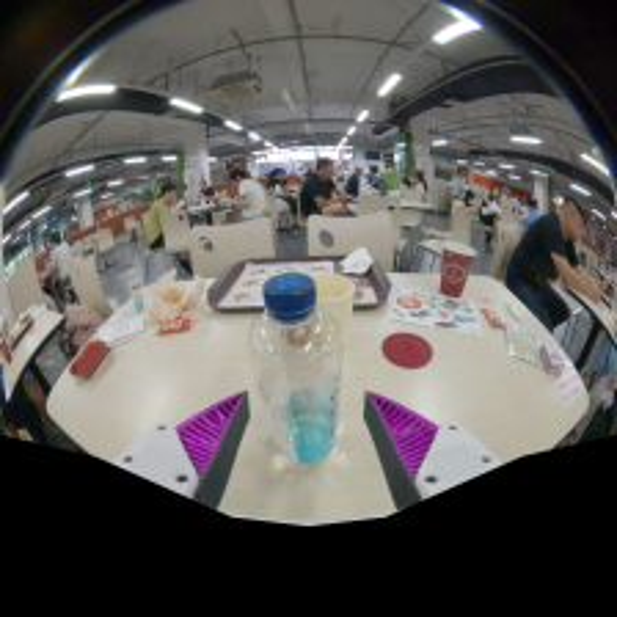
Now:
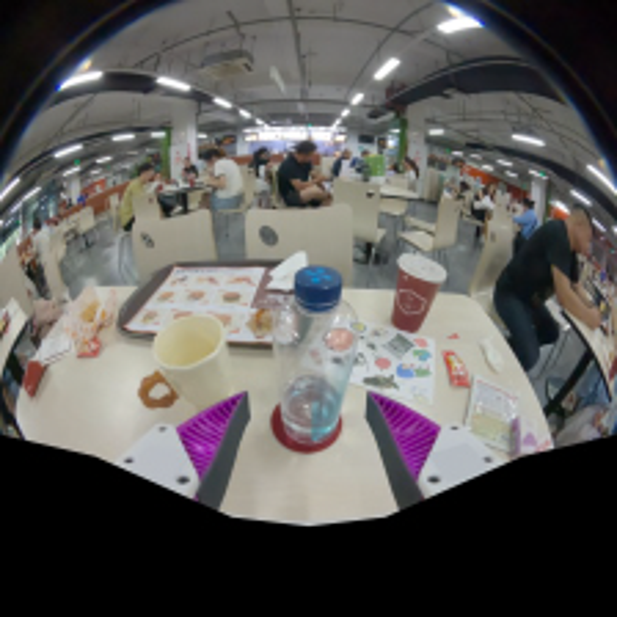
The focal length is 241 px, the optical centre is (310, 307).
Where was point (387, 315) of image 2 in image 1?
[436, 287]
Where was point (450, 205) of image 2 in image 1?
[462, 211]
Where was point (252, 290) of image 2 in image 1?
[330, 275]
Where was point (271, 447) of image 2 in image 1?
[389, 367]
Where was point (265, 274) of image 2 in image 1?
[335, 264]
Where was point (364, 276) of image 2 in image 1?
hidden
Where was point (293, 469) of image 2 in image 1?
[410, 379]
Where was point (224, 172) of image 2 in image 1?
[249, 191]
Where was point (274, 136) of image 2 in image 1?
[282, 158]
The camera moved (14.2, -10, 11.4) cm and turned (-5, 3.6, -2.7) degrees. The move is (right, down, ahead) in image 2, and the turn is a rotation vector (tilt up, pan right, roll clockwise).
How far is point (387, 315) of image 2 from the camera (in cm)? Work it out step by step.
In image 1: (436, 287)
Lens distortion: too large to triangulate
Depth ≈ 46.1 cm
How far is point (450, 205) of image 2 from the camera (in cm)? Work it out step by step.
In image 1: (462, 211)
Lens distortion: too large to triangulate
Depth ≈ 150.8 cm
